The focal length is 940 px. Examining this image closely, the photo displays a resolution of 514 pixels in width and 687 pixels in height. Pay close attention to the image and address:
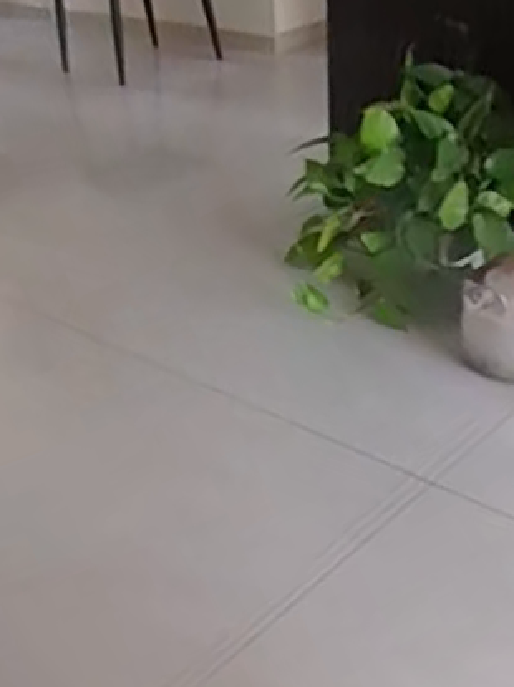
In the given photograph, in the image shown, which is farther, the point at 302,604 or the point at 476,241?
the point at 476,241

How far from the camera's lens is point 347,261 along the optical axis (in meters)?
1.80

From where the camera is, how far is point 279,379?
1624 millimetres

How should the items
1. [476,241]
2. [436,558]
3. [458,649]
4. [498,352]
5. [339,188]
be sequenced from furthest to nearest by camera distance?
1. [339,188]
2. [476,241]
3. [498,352]
4. [436,558]
5. [458,649]

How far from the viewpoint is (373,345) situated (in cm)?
160.5

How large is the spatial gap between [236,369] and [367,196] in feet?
1.35

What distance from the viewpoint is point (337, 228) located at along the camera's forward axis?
5.875ft

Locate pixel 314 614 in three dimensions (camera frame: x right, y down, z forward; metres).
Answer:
(0.068, 0.323, 1.097)

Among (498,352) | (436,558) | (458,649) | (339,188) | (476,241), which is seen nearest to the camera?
(458,649)

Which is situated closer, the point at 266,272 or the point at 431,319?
the point at 431,319

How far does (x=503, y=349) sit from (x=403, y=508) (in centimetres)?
37.0

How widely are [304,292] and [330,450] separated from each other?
33.0 cm

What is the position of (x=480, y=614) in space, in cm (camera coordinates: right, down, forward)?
(26.6, 32.3, 109.9)

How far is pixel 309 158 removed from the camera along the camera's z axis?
1924mm

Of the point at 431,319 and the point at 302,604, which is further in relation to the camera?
the point at 431,319

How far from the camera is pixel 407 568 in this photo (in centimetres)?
116.0

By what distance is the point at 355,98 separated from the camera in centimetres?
225.2

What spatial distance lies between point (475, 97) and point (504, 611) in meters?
1.00

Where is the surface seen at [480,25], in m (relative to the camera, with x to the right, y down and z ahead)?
(0.446, -0.631, 1.965)

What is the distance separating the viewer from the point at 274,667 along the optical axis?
103.7 centimetres

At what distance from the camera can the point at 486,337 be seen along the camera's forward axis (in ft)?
4.87

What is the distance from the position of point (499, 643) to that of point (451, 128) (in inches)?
38.32

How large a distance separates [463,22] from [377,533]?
1.22m
